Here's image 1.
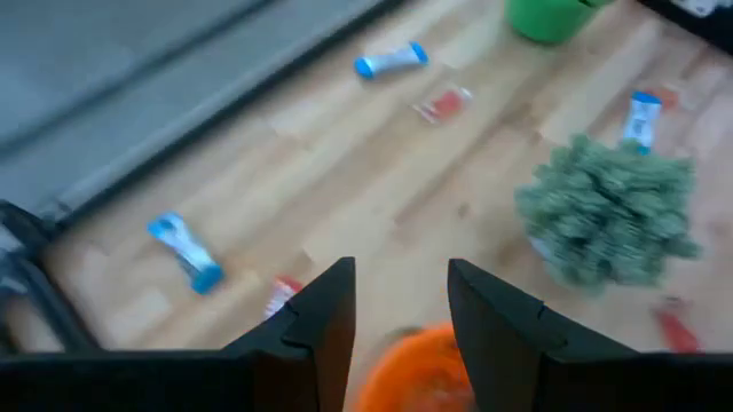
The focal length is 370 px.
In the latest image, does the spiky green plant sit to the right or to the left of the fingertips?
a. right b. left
a.
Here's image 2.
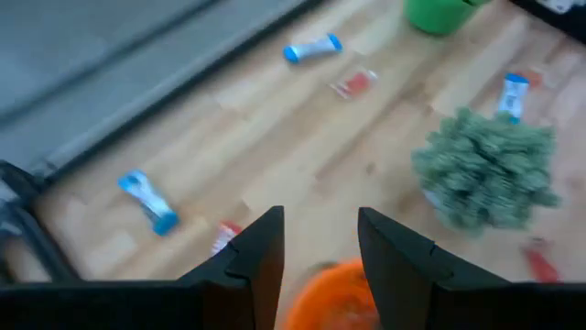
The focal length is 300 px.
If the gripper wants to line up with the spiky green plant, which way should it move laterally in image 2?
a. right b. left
a.
